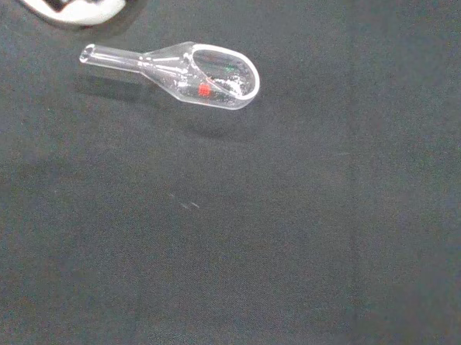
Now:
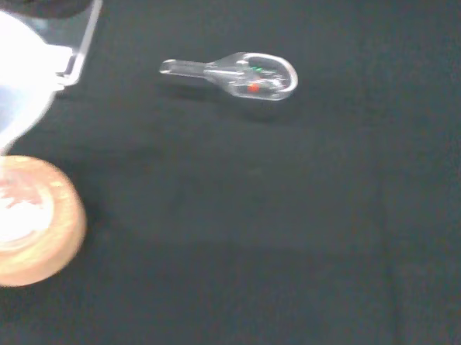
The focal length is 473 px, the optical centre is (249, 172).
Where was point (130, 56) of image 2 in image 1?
[44, 38]
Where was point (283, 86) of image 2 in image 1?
[243, 91]
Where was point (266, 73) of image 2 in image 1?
[222, 72]
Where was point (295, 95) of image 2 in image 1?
[258, 104]
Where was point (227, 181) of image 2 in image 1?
[153, 215]
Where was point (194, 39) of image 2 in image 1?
[133, 22]
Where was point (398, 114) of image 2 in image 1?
[390, 137]
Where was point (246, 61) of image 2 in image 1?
[196, 55]
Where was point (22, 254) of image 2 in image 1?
out of view
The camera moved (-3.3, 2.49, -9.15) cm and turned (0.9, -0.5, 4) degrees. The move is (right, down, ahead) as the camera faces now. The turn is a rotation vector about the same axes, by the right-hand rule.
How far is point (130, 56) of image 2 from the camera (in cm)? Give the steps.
In image 1: (44, 38)
Lens distortion: small
Without the rotation = (44, 38) rotated by (-0.9, 0.5, -4) degrees = (41, 61)
Shift in x = 41 - 130 = -89 px
Pixels from centre = 41 - 249 = -208 px
Depth = (focal length * move right - pixels from centre * move ahead) / shift = (473 * (-3.3) - (-208) * (-9.15)) / (-89) = (-1560.9 - 1903.2) / (-89) = -3464.1 / (-89) = 38.9 cm
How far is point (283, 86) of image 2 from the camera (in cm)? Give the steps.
In image 1: (243, 91)
Lens distortion: small
Without the rotation = (243, 91) rotated by (-0.9, 0.5, -4) degrees = (242, 99)
Shift in x = 242 - 283 = -41 px
Pixels from centre = 242 - 249 = -7 px
Depth = (focal length * move right - pixels from centre * move ahead) / shift = (473 * (-3.3) - (-7) * (-9.15)) / (-41) = (-1560.9 - 64.05) / (-41) = -1624.95 / (-41) = 39.6 cm
